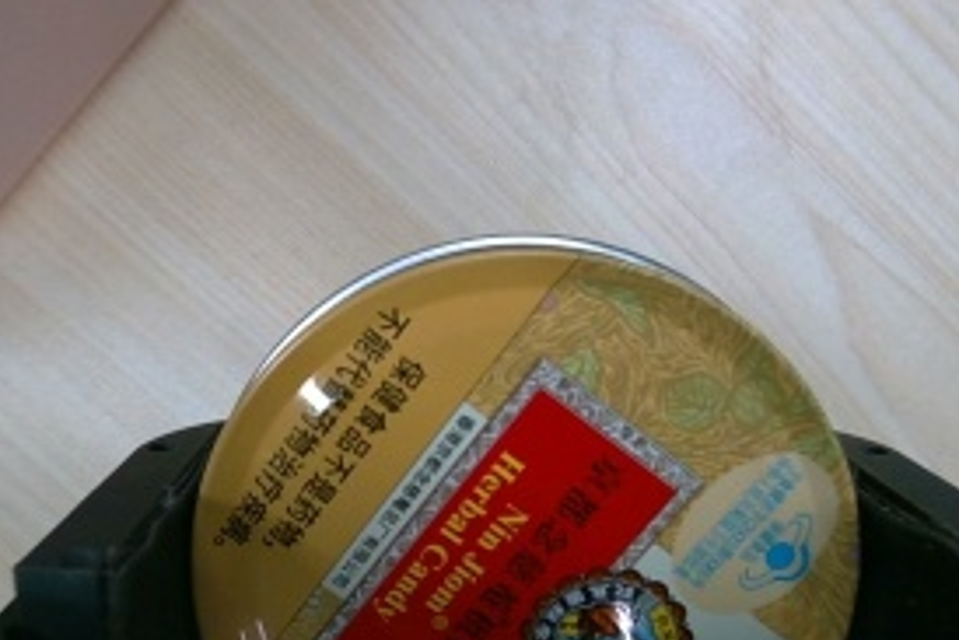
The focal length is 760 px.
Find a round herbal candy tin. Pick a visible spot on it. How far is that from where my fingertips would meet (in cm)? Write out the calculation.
Where the fingertips would meet: pixel (496, 463), depth ≈ 11.2 cm
Round herbal candy tin: pixel (526, 505), depth ≈ 6.7 cm
Forward = object depth - fingertip depth = 6.7 - 11.2 = -4.5 cm
Right of the fingertips ≈ -0.1 cm
Down from the fingertips ≈ 0.1 cm
Distance = √(forward² + right² + down²) = √((-4.5)² + (-0.1)² + 0.1²) = 4.5 cm
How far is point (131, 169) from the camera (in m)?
0.190
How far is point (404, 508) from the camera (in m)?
0.068
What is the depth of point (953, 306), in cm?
20.2
